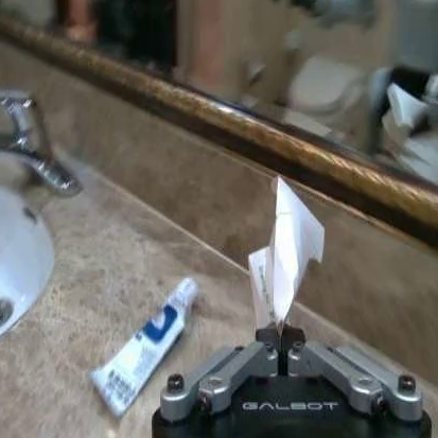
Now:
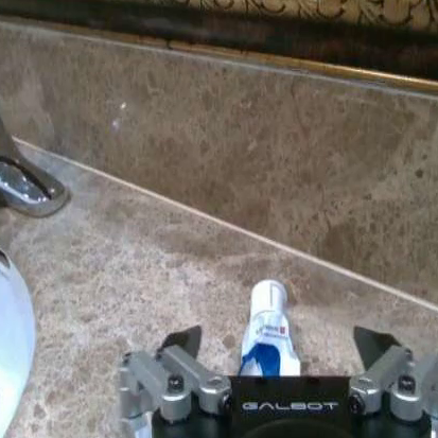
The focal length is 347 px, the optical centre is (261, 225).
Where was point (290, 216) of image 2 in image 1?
[208, 226]
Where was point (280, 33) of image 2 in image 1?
[206, 129]
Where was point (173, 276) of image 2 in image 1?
[137, 245]
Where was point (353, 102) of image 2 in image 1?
[238, 171]
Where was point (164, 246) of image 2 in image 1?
[135, 229]
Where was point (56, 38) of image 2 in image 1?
[89, 92]
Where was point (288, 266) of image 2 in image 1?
[204, 255]
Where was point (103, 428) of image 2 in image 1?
[87, 305]
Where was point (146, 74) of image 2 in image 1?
[139, 128]
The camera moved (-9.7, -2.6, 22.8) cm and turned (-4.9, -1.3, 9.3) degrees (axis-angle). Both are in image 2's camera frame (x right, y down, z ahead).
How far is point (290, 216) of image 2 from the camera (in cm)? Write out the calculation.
In image 1: (208, 226)
Lens distortion: small
Without the rotation = (208, 226) rotated by (4.9, 1.3, -9.3) degrees = (214, 204)
Shift in x = 214 − 290 = -76 px
Pixels from centre = 214 − 261 = -47 px
Depth = (focal length × move right − pixels from centre × move ahead) ÷ shift = (347 × (-9.7) − (-47) × 22.8) ÷ (-76) = (-3365.9 − (-1071.6)) ÷ (-76) = -2294.3 ÷ (-76) = 30.2 cm
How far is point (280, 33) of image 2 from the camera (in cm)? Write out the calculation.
In image 1: (206, 129)
Lens distortion: small, but non-square pixels can throw off triangulation
Estimated depth ≈ 24.4 cm
